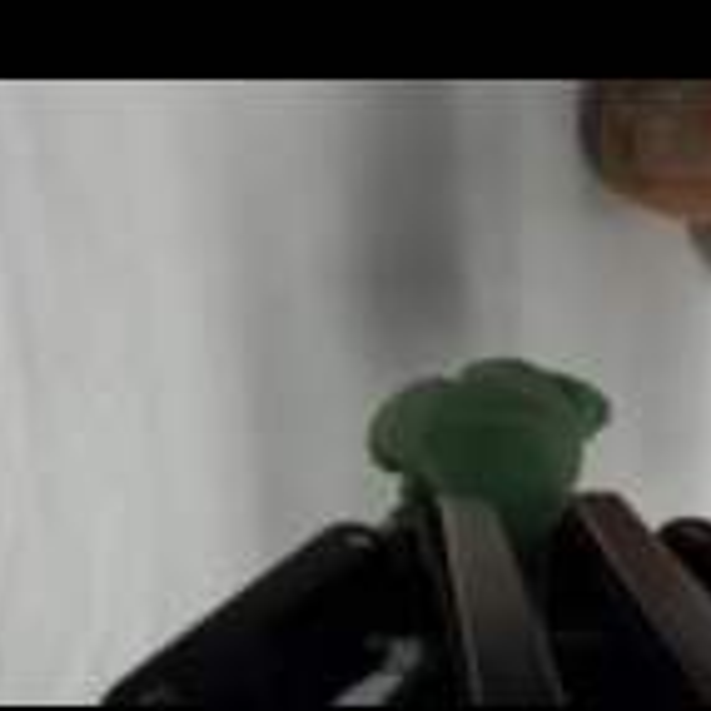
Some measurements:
As far as I can tell, the surface at (x=614, y=275) is 32.3 centimeters from the camera.
Between the green triangle at pixel (x=489, y=435) and the surface at (x=360, y=310), the greater distance from the camera belongs to the surface at (x=360, y=310).
As far as I can tell, the surface at (x=554, y=464) is 12.5 centimeters from the camera.
The surface at (x=7, y=390) appears at a camera distance of 33.9 centimeters.
Of the surface at (x=693, y=111) and the surface at (x=599, y=231), the one with the larger depth is the surface at (x=599, y=231).
As far as I can tell, the surface at (x=440, y=196) is 32.0 centimeters from the camera.
